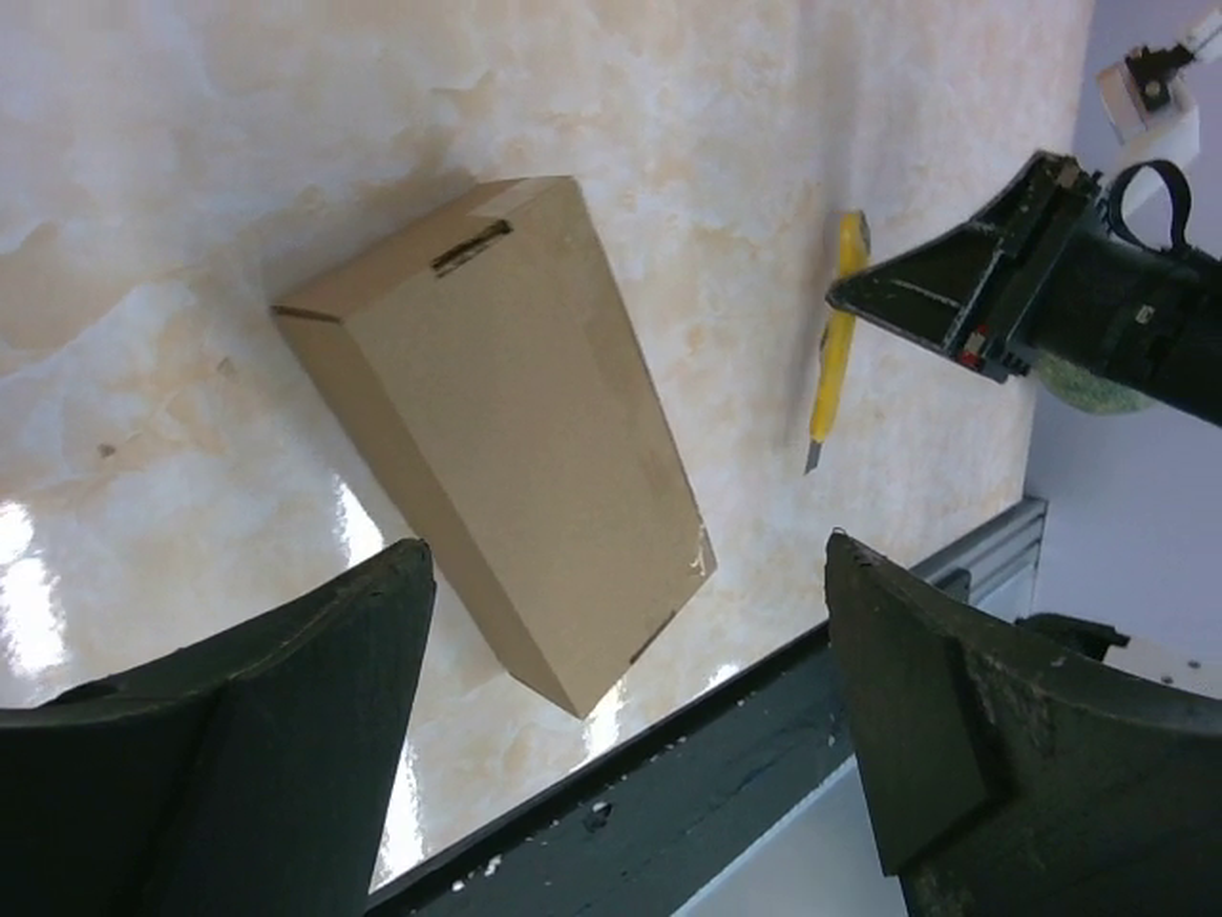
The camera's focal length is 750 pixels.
Measured from the camera, the closer of the yellow utility knife and the box is the box.
The width of the box is 10.1 cm.
The longest side of the box is approximately 18.2 cm.
The distance from the box seen at (468,348) to the yellow utility knife seen at (850,228) is 30.2 cm.
